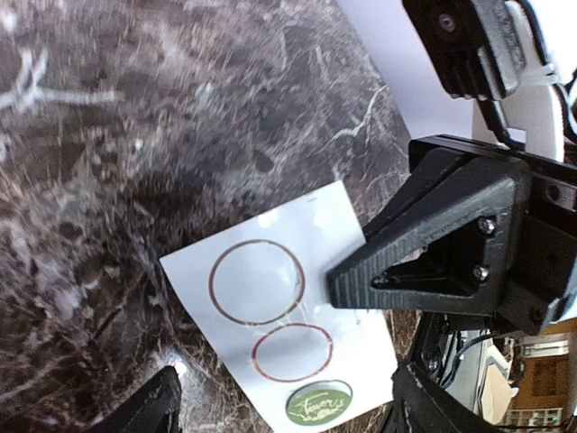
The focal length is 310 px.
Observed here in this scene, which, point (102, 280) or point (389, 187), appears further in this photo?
point (389, 187)

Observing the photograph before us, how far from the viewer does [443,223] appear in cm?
9.3

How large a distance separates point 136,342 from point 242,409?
69mm

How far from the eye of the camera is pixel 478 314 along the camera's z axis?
4.29 inches

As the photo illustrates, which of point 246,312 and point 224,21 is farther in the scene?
point 224,21

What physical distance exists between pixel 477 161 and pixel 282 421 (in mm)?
138

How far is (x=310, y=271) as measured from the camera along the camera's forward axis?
0.337 feet

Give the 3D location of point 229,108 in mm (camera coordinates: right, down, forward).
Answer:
(-31, -66, 177)

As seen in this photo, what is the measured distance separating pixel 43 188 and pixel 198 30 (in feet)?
0.451

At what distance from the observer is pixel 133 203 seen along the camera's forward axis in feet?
0.419

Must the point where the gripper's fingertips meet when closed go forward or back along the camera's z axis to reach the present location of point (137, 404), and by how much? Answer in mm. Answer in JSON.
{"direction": "back", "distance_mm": 27}

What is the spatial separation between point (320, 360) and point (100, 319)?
0.298 ft

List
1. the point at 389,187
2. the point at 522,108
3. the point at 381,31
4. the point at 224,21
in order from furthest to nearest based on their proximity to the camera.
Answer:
the point at 381,31
the point at 389,187
the point at 224,21
the point at 522,108

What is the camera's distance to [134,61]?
13.7 centimetres

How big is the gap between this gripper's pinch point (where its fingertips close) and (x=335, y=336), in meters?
0.028

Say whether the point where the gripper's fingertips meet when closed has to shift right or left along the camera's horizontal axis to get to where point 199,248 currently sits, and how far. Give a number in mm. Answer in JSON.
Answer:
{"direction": "left", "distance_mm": 28}

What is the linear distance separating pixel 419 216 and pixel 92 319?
13.0 centimetres

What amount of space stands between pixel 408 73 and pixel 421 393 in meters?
0.448

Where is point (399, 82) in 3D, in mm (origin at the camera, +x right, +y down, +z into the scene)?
(179, -203, 412)

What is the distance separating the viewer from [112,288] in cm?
11.3

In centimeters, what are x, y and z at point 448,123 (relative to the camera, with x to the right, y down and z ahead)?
(26.0, -14.6, 41.6)

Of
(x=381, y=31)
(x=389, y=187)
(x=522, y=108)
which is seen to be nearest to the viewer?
(x=522, y=108)

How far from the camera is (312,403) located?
0.394 ft

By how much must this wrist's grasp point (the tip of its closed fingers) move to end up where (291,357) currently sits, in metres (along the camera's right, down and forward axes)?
(0.002, 0.000, 0.019)

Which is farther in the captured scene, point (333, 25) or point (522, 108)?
point (333, 25)

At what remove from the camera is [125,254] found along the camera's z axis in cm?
12.1

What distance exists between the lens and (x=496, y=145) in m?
0.113
